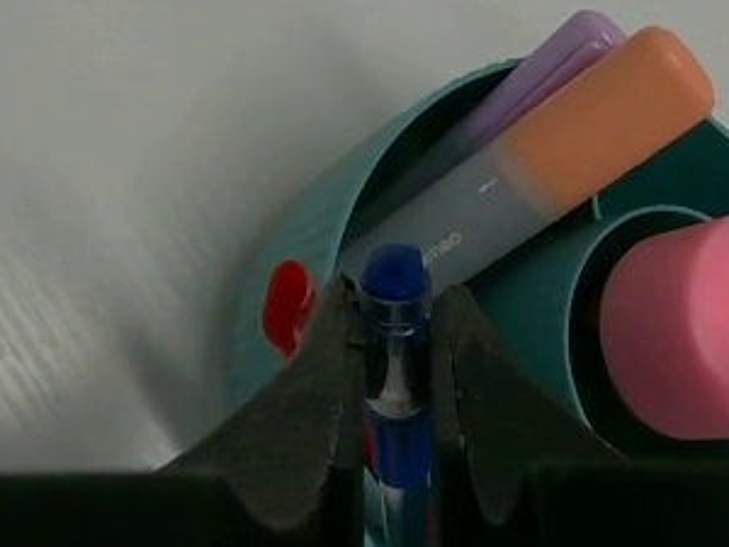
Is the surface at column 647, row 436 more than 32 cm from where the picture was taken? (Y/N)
N
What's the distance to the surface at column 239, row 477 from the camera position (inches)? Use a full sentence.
Looking through the camera, the surface at column 239, row 477 is about 3.3 in away.
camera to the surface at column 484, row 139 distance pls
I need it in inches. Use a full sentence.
The surface at column 484, row 139 sits 8.4 in from the camera.
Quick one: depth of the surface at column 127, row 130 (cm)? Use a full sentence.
From the viewpoint of this photo, the surface at column 127, row 130 is 28.1 cm away.
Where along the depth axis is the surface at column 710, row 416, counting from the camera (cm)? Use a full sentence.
The surface at column 710, row 416 sits 17.1 cm from the camera.
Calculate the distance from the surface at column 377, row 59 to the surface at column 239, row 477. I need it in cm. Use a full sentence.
A string stretched from the surface at column 377, row 59 to the surface at column 239, row 477 would measure 25.1 cm.
